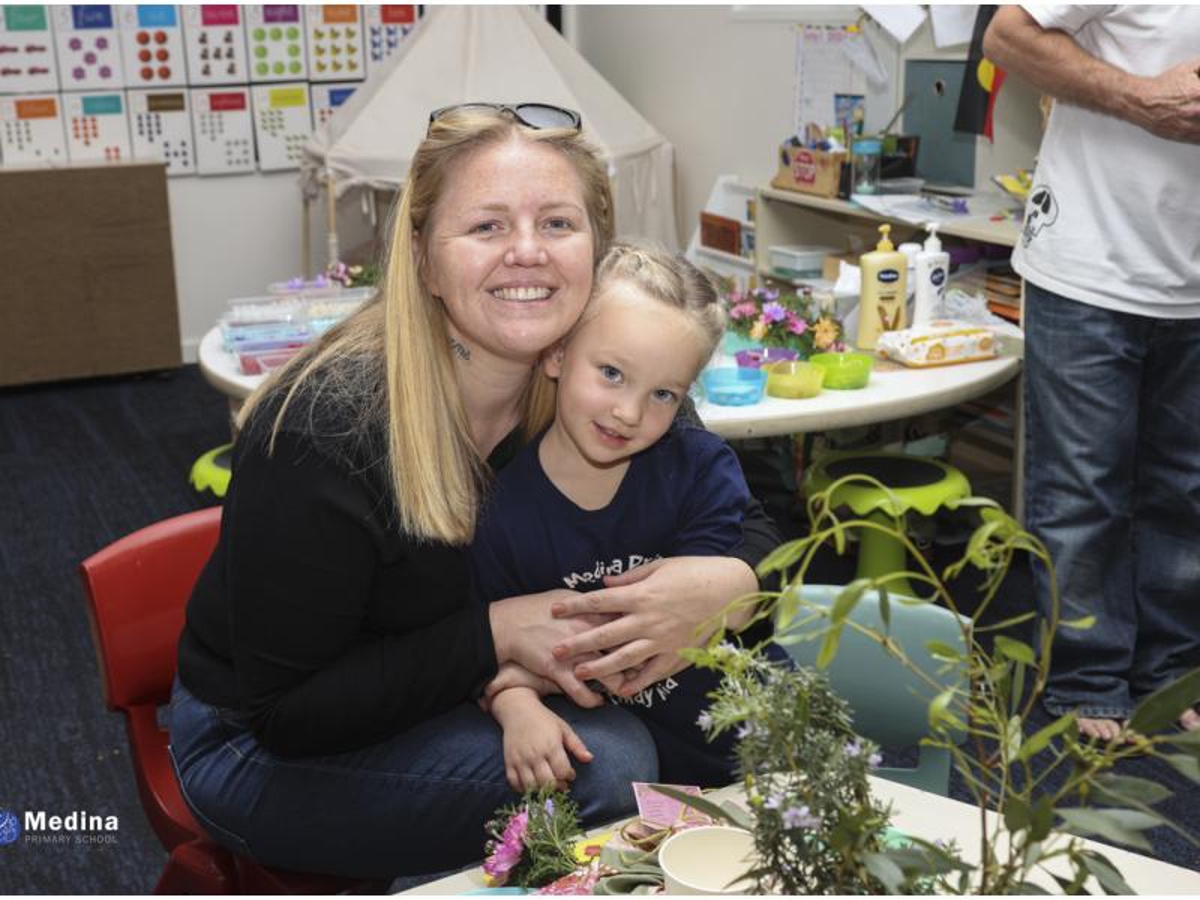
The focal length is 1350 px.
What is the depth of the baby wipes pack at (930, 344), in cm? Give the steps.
Opposite edges: (877, 353), (996, 337)
Real span ≈ 25.9 cm
Apparent span = √((996 - 877)² + (353 - 337)²) = 120 px
Distance = focal length × real span / apparent span = 1350 × 25.9 / 120 = 291.4 cm
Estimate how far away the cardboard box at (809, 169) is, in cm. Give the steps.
Opposite edges: (778, 162), (846, 175)
Real span ≈ 19.6 cm
Apparent span = √((846 - 778)² + (175 - 162)²) = 69 px
Distance = focal length × real span / apparent span = 1350 × 19.6 / 69 = 383.5 cm
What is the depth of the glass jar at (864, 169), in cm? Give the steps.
Opposite edges: (866, 137), (866, 194)
Real span ≈ 15.5 cm
Apparent span = 194 - 137 = 57 px
Distance = focal length × real span / apparent span = 1350 × 15.5 / 57 = 367.1 cm
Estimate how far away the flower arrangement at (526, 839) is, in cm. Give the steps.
Opposite edges: (487, 833), (581, 833)
Real span ≈ 7.7 cm
Apparent span = 581 - 487 = 94 px
Distance = focal length × real span / apparent span = 1350 × 7.7 / 94 = 110.6 cm
